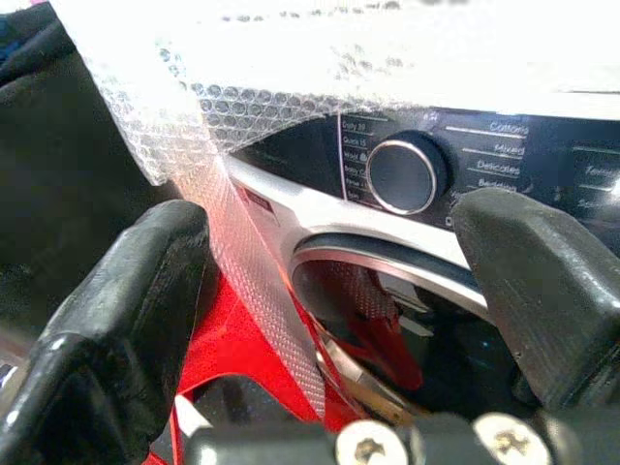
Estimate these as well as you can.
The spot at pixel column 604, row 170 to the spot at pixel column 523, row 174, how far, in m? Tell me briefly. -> Somewhere around 0.034 m.
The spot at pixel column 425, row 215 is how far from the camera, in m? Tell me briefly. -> Depth: 0.260 m.
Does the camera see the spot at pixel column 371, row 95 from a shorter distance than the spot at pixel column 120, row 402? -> no
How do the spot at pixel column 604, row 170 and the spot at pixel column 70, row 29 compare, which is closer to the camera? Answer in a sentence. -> It's the spot at pixel column 604, row 170.
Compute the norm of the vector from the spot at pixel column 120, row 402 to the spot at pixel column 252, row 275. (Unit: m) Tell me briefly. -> Approximately 0.371 m.
